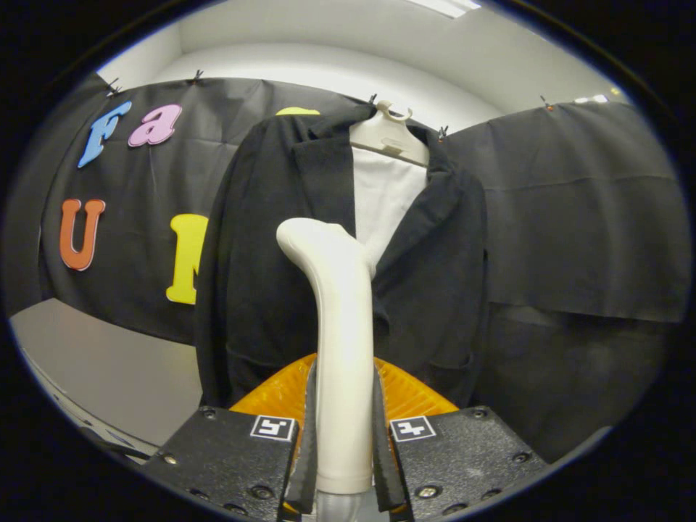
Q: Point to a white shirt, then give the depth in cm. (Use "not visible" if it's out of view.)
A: [386, 196], 28.1 centimeters
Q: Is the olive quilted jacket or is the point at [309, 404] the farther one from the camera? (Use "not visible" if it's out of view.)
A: not visible
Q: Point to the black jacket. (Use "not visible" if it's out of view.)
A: [264, 275]
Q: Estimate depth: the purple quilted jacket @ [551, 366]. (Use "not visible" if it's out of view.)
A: not visible
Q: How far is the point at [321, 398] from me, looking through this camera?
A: 9.0 centimeters
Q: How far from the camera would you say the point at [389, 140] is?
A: 30.4 centimeters
